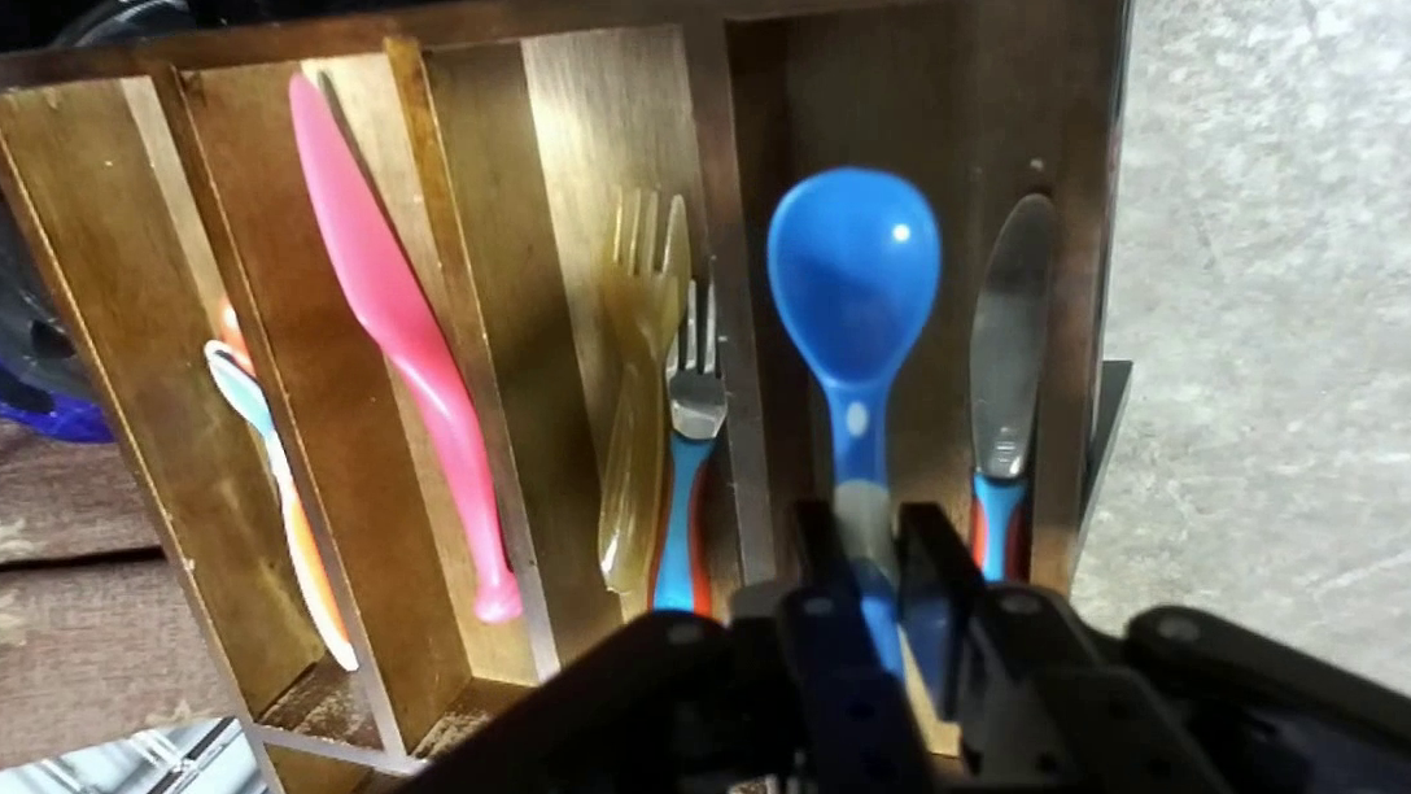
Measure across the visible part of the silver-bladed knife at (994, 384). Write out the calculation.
Actual size: about 1.5 cm
Edges: (970, 383), (1038, 388)
Size in pixels = sqrt((1038 - 970)^2 + (388 - 383)^2) = 68 px
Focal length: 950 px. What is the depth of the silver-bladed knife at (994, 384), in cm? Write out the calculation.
Depth = focal length * actual size / size in pixels = 950 * 1.5 / 68 = 21.0 cm
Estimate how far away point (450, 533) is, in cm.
33.7
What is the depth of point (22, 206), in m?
0.27
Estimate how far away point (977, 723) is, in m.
0.13
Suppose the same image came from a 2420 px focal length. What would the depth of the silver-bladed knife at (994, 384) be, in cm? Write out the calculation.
Depth = focal length * actual size / size in pixels = 2420 * 1.5 / 68 = 53.4 cm
